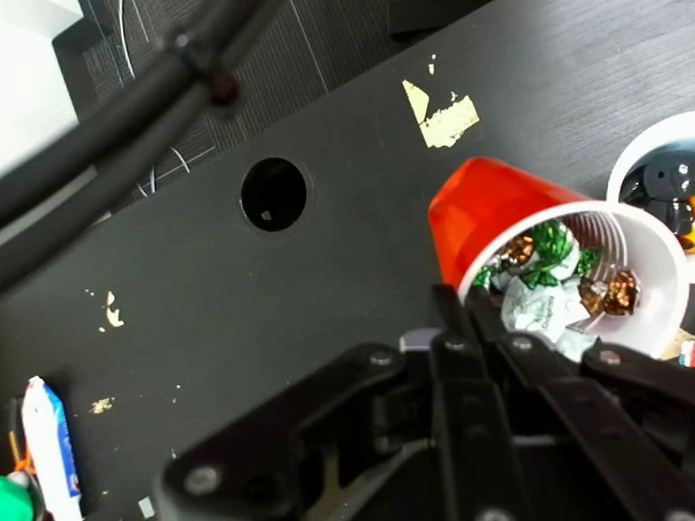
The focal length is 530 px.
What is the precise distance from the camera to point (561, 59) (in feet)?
1.389

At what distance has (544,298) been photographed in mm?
195

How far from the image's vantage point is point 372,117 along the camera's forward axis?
48.7 cm

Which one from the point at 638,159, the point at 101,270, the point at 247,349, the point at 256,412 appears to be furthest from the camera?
the point at 101,270

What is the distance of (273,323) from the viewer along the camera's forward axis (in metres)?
0.536

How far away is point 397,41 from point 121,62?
792 mm

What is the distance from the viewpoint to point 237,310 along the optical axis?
550 mm

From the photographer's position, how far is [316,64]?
129.7cm

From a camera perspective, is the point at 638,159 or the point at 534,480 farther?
the point at 638,159

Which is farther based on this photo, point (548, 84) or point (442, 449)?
point (548, 84)

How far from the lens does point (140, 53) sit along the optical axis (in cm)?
146.8

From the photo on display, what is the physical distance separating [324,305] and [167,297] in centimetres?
18.5

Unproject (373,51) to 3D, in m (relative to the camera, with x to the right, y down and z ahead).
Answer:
(0.061, -0.491, 1.249)

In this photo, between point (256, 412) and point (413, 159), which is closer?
point (256, 412)

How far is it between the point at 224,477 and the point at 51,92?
1597mm

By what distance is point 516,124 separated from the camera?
0.440 meters

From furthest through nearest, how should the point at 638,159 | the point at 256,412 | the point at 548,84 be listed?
the point at 548,84 > the point at 638,159 > the point at 256,412

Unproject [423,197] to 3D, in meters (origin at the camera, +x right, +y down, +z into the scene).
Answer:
(0.069, -0.056, 0.474)

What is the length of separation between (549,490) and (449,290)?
83mm

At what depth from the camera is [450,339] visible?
129mm

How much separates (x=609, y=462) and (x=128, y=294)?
59.1cm

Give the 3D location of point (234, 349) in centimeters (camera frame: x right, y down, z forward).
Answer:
(-11.6, 9.2, 55.4)

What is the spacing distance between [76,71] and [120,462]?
1285 mm
